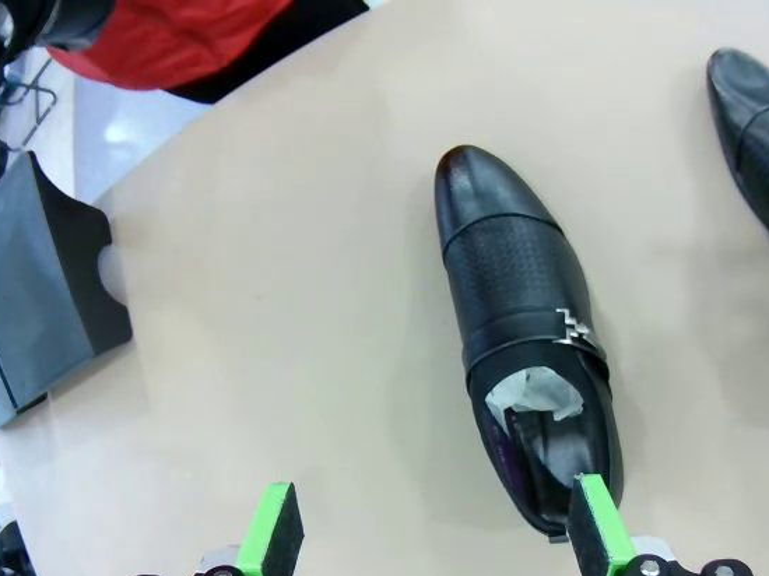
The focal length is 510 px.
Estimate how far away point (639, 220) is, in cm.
33.2
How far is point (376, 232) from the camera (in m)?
0.395
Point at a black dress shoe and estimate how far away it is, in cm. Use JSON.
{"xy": [532, 353], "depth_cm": 26.9}
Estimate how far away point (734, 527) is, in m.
0.313
